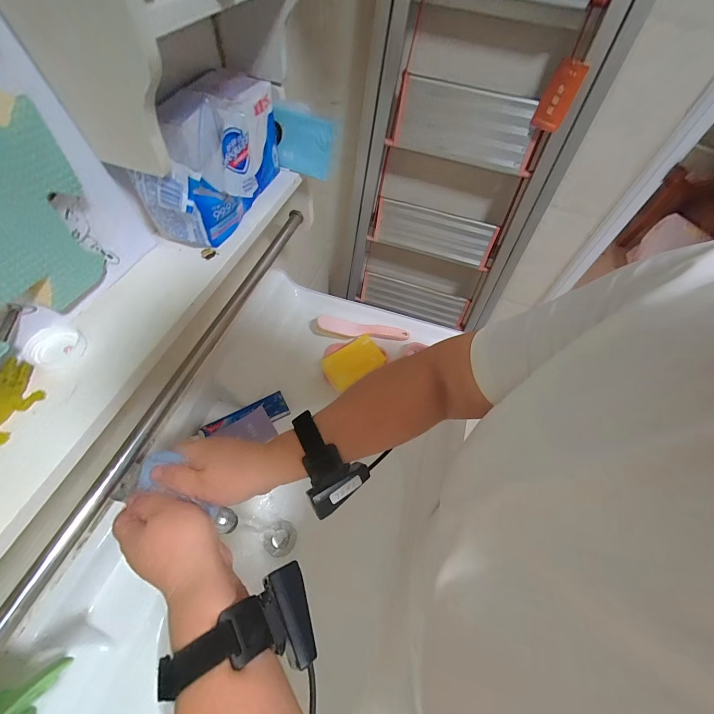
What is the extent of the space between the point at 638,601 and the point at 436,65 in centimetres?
78.2

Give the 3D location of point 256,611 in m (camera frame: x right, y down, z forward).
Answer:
(-0.075, 0.189, 0.237)

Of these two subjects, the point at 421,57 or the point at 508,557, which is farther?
the point at 421,57

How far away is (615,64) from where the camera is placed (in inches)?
19.52

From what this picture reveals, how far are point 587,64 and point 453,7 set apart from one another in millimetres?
225

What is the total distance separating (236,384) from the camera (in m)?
0.576

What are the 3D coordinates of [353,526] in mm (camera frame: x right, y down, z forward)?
(-6, 280, 527)

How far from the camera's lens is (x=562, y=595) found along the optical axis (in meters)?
0.160

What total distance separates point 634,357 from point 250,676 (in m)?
0.301

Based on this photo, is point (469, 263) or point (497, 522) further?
point (469, 263)

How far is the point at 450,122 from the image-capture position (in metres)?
0.625

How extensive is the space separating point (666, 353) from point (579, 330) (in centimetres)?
4.5

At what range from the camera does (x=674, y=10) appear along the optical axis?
45.0 cm

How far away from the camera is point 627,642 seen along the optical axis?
13.4 cm

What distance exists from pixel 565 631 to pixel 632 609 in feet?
0.107

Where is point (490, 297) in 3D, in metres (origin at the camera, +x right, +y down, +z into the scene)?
(0.384, -0.172, 0.918)

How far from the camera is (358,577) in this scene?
0.486 m

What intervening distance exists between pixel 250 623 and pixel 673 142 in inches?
36.74

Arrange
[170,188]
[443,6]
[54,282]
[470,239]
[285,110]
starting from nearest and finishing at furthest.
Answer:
[54,282] < [170,188] < [285,110] < [443,6] < [470,239]

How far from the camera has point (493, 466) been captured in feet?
0.742

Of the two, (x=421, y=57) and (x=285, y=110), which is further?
(x=421, y=57)

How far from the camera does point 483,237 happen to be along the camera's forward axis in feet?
2.588

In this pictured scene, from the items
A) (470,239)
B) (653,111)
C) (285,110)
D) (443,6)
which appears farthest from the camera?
(470,239)
